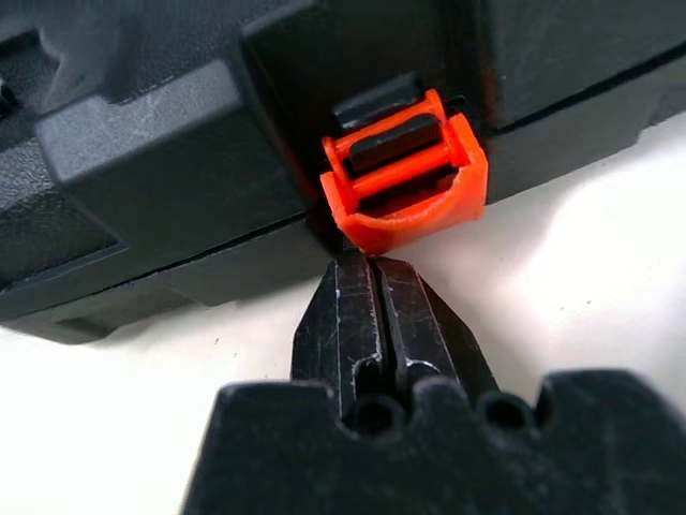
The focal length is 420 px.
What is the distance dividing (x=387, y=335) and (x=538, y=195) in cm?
5.8

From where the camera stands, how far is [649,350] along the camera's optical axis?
8.6 centimetres

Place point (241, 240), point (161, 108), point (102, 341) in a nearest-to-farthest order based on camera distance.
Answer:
point (161, 108) → point (241, 240) → point (102, 341)

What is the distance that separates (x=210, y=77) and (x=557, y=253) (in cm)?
8.2

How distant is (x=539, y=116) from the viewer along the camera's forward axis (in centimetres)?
7.7

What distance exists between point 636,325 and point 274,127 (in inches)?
3.27

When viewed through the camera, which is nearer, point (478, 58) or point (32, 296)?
point (478, 58)

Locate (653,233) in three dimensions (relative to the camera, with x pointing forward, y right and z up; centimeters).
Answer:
(9.3, 7.0, 0.4)

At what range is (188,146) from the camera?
2.51 inches

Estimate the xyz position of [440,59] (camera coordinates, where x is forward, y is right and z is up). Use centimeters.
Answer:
(7.4, 1.8, 3.4)

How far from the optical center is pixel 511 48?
0.212ft

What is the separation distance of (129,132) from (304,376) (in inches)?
1.77

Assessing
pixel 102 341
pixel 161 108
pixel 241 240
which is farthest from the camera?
pixel 102 341

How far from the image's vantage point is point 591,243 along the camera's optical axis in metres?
0.097

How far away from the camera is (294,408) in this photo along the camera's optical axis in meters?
0.057

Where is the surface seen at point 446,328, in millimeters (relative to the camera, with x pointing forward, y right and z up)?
(71, 18, -12)

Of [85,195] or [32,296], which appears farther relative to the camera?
[32,296]

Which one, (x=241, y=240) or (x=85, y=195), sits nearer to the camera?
(x=85, y=195)

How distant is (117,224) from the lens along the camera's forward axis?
7.5 cm

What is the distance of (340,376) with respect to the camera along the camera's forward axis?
61mm

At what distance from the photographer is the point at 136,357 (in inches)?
5.24

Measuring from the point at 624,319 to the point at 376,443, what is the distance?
6.7 centimetres
